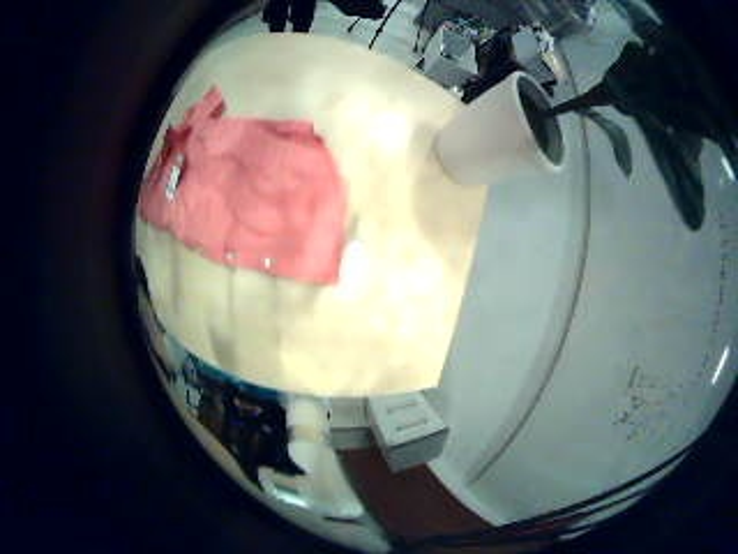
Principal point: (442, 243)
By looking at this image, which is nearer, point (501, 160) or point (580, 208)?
point (501, 160)

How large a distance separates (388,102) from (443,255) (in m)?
0.349

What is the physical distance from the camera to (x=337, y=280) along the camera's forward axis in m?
0.253

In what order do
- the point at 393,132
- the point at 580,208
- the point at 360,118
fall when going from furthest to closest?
the point at 580,208
the point at 393,132
the point at 360,118

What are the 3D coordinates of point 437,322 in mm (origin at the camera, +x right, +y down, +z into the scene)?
(-13, 184, 387)

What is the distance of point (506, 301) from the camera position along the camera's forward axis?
781 millimetres

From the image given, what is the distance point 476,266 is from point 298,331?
0.861m

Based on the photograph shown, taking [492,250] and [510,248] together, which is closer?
[510,248]

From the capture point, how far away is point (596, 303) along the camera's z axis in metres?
0.473

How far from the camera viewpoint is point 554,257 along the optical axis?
0.654 m

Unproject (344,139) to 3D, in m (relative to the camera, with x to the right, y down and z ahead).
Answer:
(-0.173, -0.185, 0.252)

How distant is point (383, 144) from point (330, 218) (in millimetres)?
169

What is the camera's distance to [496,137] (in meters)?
0.227

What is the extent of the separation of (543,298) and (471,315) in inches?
15.97

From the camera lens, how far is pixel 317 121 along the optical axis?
0.218 meters

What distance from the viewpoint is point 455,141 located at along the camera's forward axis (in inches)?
11.50

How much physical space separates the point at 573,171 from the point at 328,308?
990 millimetres

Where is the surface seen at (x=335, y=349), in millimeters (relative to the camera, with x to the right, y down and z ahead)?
(-205, 202, 265)

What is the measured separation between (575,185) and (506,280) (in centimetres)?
54.8

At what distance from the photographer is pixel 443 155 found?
1.077ft

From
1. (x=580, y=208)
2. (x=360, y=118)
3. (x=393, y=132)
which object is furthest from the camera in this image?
(x=580, y=208)

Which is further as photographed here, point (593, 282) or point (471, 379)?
point (471, 379)

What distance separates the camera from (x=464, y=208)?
407mm
